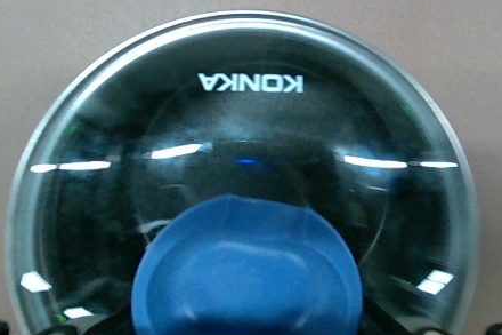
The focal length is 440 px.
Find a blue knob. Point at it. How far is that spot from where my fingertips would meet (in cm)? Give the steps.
Where the fingertips would meet: pixel (261, 282), depth ≈ 16.4 cm
Blue knob: pixel (247, 287), depth ≈ 12.8 cm
Forward = object depth - fingertip depth = 12.8 - 16.4 = -3.6 cm
Right of the fingertips ≈ -0.2 cm
Down from the fingertips ≈ -1.2 cm
Total distance = √(forward² + right² + down²) = √((-3.6)² + (-0.2)² + (-1.2)²) = 3.8 cm
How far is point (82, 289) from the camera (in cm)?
16.7
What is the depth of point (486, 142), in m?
0.269
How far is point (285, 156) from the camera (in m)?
0.178
